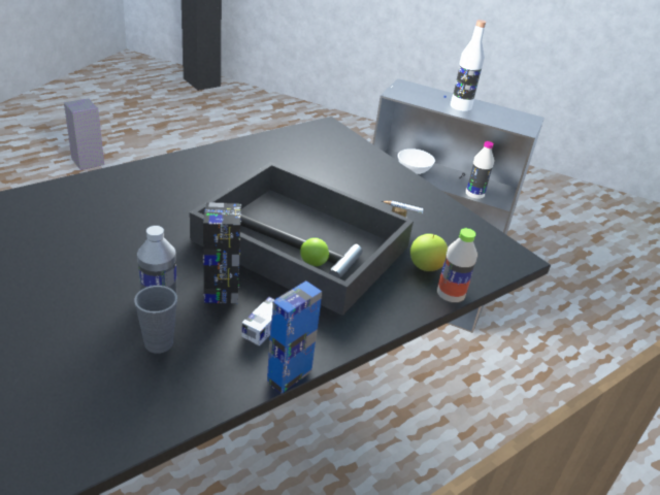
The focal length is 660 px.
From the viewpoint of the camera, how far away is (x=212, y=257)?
1.248 m

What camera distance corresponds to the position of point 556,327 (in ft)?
9.220

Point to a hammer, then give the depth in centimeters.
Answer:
(298, 242), 147.0 centimeters

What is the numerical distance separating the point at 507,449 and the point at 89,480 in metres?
0.618

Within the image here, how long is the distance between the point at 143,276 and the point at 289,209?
1.560ft

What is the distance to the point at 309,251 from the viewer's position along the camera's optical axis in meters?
1.395

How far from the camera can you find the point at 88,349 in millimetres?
1183

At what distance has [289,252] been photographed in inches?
58.02

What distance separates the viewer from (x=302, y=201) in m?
1.636

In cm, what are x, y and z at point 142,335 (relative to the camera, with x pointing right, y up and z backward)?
(-33.5, -15.8, -118.1)

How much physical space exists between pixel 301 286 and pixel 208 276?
0.264 meters

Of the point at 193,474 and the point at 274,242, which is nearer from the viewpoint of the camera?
the point at 274,242

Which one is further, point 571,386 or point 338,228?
point 571,386

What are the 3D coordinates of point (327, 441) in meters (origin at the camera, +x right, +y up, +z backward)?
(-0.009, -0.652, -2.212)

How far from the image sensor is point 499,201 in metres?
2.423

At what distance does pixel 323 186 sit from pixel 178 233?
35.6cm

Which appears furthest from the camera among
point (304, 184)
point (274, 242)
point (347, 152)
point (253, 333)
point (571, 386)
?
point (571, 386)

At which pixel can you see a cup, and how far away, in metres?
(157, 322), 1.138 metres

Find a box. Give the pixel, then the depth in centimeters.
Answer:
(293, 336), 108.3 centimeters

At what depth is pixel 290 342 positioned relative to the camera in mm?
1085
